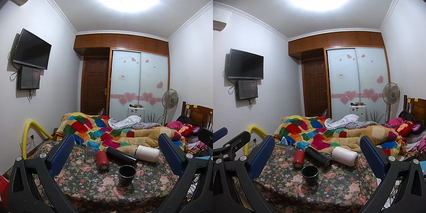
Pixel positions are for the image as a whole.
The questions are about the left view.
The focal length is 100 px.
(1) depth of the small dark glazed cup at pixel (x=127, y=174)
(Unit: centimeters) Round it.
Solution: about 37 centimeters
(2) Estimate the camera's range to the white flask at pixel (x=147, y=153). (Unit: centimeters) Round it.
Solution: about 48 centimeters
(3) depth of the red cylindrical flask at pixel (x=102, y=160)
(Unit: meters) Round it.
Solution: about 0.46 meters
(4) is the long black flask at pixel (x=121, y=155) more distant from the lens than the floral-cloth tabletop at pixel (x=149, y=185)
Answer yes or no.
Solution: yes
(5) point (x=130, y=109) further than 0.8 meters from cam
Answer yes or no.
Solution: yes
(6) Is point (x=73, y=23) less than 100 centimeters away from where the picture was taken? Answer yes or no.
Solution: no
